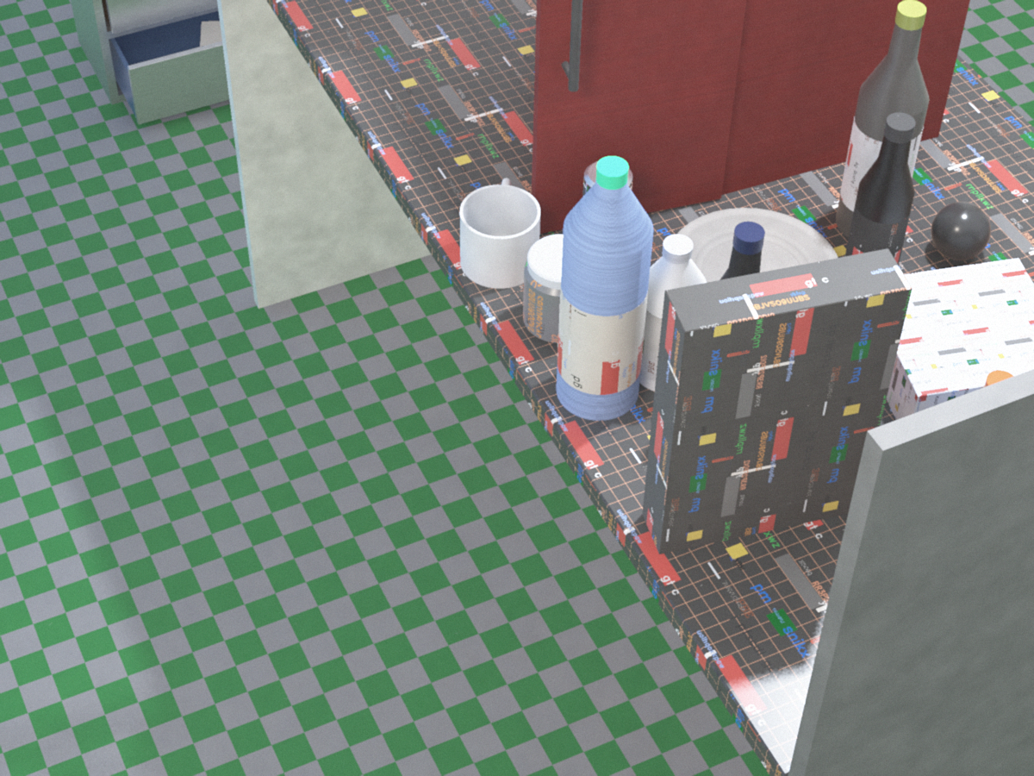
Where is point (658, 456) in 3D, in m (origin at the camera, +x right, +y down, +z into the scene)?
(0.135, 0.065, 1.771)

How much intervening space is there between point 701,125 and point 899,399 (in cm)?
39.4

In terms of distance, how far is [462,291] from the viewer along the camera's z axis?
2.104m

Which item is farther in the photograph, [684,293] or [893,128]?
[893,128]

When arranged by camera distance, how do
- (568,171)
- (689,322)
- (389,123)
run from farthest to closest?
(389,123) → (568,171) → (689,322)

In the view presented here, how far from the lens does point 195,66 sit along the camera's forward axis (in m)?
3.431

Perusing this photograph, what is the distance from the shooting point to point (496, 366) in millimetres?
3080

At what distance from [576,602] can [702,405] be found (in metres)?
1.112

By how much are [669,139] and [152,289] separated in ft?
4.443

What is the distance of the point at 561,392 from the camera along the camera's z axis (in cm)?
196.4

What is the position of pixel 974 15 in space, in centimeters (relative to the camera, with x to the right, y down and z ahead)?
(92.3, -75.3, 376.4)

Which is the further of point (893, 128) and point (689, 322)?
point (893, 128)

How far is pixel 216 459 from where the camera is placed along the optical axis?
293.5 centimetres

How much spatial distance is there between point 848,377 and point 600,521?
1178 mm

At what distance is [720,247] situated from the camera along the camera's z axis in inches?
84.21

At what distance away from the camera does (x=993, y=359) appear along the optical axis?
6.332 feet

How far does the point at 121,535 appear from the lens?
283.0 centimetres
